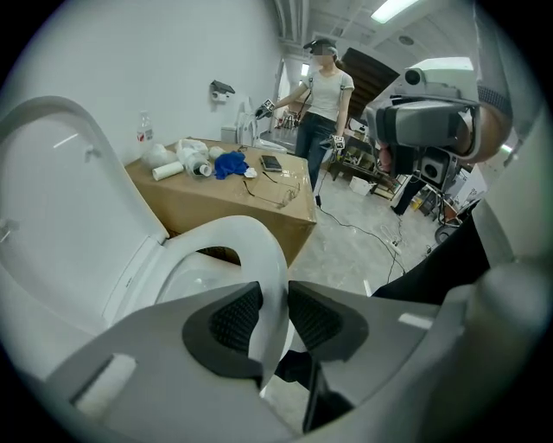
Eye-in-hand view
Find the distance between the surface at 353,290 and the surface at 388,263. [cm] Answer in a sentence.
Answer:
The surface at 353,290 and the surface at 388,263 sit about 67.2 cm from each other.
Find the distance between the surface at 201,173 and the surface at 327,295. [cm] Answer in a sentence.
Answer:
The surface at 201,173 and the surface at 327,295 sit about 44.6 cm from each other.
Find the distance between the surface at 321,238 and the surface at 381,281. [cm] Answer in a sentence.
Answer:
The surface at 321,238 and the surface at 381,281 sit about 71.4 cm from each other.
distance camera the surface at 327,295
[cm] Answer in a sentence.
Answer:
The surface at 327,295 sits 7.0 cm from the camera.
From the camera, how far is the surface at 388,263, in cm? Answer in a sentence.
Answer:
The surface at 388,263 appears at a camera distance of 108.6 cm.
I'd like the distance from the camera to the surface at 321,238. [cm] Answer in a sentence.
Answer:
The range from the camera to the surface at 321,238 is 118.3 cm.
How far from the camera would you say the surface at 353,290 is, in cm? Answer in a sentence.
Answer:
Looking through the camera, the surface at 353,290 is about 83.7 cm away.
